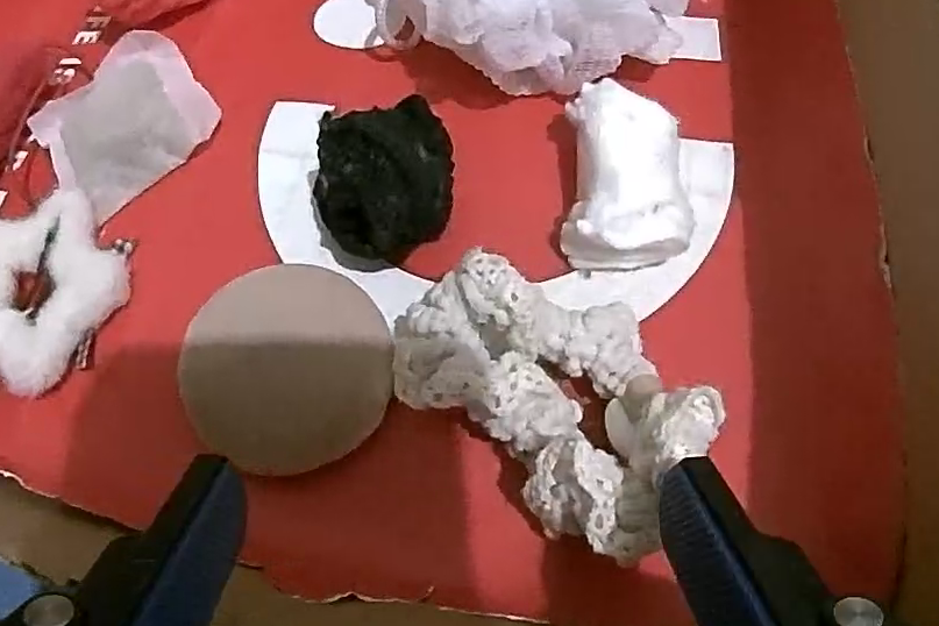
Please report the distance between the lens and the tan round sponge at (282, 376). Use centimetres.
Answer: 16.5
Please report the distance between the lens and the black scrunchie at (385, 161). Use centimetres.
Answer: 15.9
Would you mind estimating how wide the black scrunchie at (385, 161) is in centimetres?
Answer: 3.3
